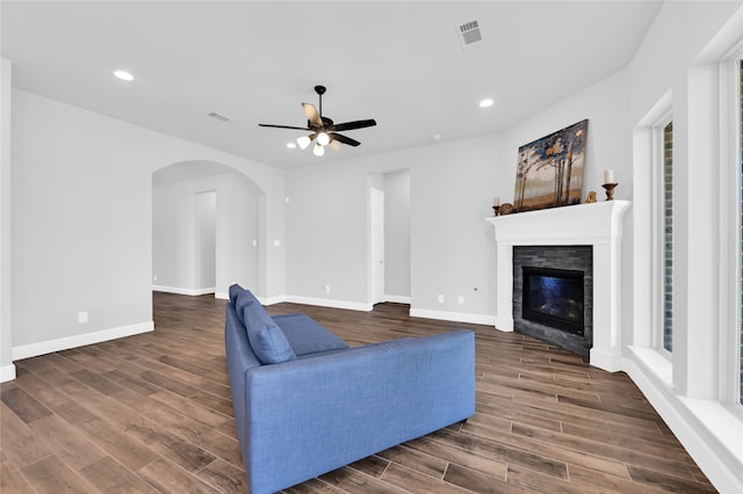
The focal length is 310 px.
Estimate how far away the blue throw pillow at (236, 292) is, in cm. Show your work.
Edges: (240, 285), (230, 304)
Physical size ≈ 19.6 cm
Apparent size = √((240 - 230)² + (304 - 285)²) = 21 px
Depth = focal length · physical size / apparent size = 310 · 19.6 / 21 = 289.3 cm
